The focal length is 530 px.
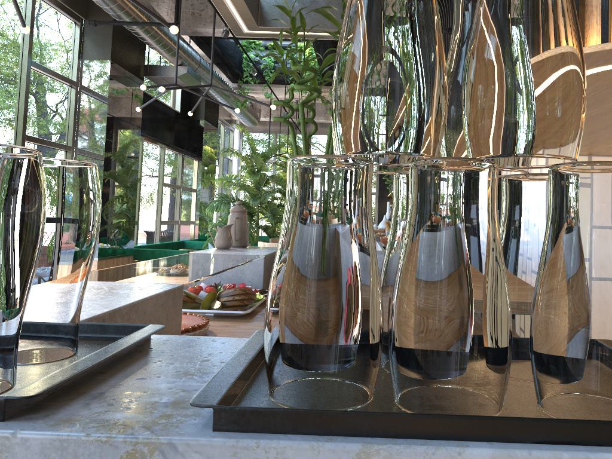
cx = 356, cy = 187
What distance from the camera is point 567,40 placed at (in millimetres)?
429

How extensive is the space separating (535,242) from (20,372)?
513 millimetres

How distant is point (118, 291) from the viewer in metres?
1.04

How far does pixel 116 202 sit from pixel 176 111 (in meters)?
3.32

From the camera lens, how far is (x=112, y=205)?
689 centimetres

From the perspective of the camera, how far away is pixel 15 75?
5572 mm

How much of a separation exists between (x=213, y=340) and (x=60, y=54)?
688cm

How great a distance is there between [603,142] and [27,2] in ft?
19.4

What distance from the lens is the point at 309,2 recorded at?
8.80 ft

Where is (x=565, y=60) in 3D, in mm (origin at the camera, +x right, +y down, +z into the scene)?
(167, -101, 424)

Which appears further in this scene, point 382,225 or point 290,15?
point 382,225

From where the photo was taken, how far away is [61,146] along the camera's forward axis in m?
6.36

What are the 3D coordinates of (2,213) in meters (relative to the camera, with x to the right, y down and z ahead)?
(-0.28, 0.02, 0.42)

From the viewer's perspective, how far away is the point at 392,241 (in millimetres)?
555

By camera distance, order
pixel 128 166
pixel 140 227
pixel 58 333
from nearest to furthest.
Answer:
pixel 58 333 < pixel 128 166 < pixel 140 227

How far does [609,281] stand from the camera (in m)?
0.41

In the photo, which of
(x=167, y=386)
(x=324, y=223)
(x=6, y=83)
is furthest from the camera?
(x=6, y=83)

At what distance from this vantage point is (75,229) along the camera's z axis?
1.78 feet

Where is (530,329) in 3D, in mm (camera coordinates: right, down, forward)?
(151, 124, 460)

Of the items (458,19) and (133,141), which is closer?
(458,19)

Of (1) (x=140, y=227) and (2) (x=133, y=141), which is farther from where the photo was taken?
(1) (x=140, y=227)

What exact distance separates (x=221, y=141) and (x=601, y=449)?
45.5 ft

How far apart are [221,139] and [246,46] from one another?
4195 millimetres
